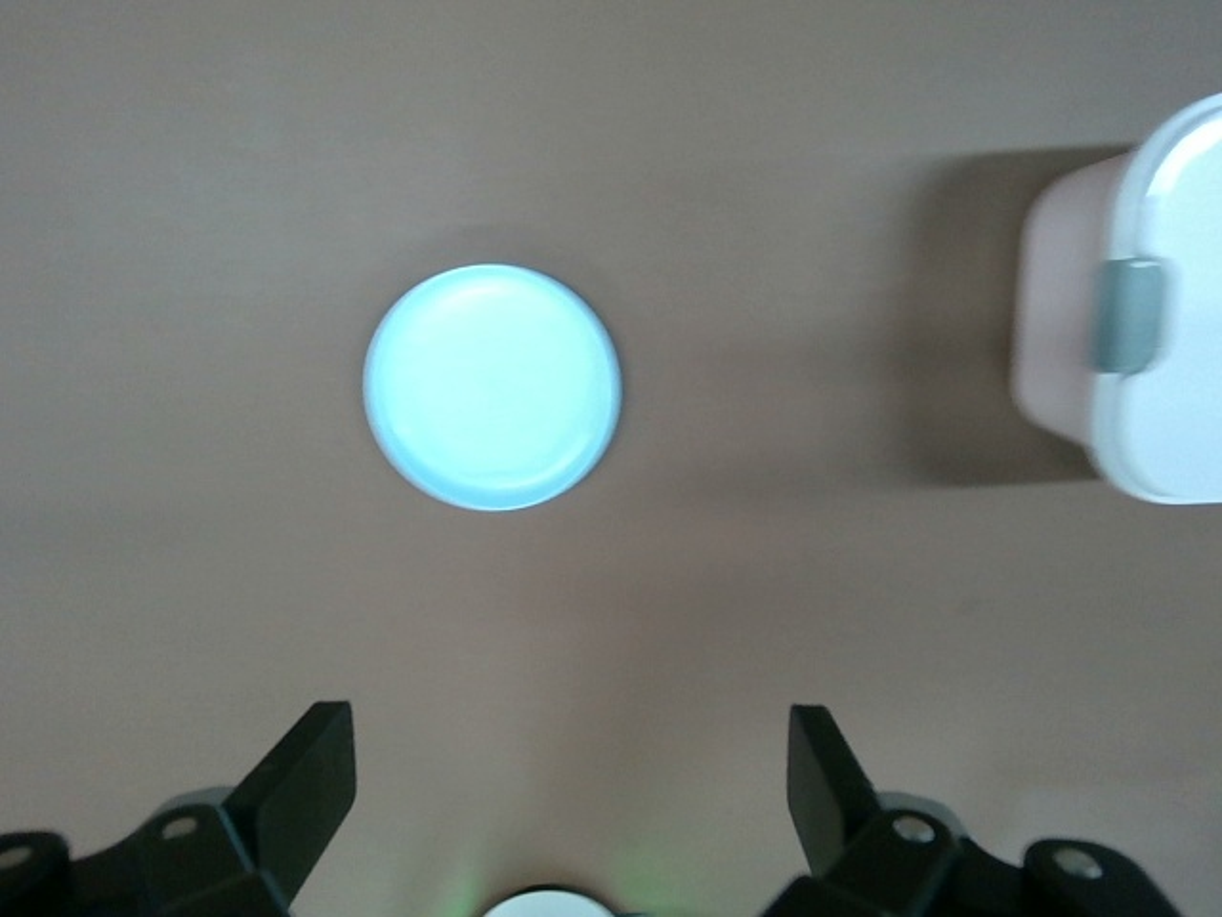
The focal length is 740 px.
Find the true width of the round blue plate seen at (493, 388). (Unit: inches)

7.6 inches.

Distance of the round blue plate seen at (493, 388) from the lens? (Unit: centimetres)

57.0 centimetres.

